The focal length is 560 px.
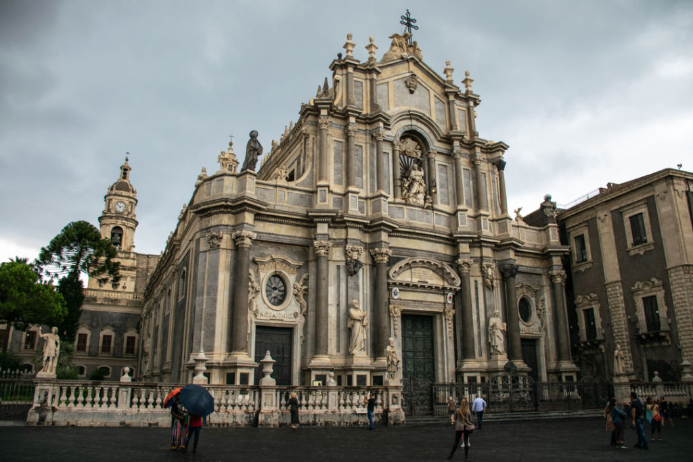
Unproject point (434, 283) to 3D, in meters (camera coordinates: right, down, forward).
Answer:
(4.05, 2.42, 25.69)

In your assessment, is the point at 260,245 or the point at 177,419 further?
the point at 260,245

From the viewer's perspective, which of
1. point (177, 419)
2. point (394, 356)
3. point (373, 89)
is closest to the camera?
point (177, 419)

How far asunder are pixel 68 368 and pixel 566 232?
29549 mm

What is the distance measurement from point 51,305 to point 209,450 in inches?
1079

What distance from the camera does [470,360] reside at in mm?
25156

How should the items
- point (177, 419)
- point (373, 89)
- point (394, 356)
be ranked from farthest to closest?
point (373, 89) → point (394, 356) → point (177, 419)

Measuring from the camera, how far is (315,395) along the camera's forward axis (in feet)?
56.5

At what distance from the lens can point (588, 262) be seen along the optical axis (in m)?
29.5

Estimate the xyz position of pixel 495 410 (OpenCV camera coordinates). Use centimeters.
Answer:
(591, 711, 2219)

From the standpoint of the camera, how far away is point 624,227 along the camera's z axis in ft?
90.7

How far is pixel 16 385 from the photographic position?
1898 cm

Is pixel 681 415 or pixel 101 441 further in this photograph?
pixel 681 415

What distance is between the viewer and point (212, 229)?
22453mm

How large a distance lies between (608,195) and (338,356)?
16.4 metres

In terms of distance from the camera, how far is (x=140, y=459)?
9305 millimetres

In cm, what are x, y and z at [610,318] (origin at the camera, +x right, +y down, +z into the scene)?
(1312, 434, 2786)

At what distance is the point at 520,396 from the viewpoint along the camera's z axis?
2305 cm

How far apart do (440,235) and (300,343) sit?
27.6 feet

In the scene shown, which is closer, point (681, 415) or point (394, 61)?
point (681, 415)

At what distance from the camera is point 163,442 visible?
1190cm

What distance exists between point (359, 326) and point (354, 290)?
1776 mm

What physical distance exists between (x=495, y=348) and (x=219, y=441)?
16129mm
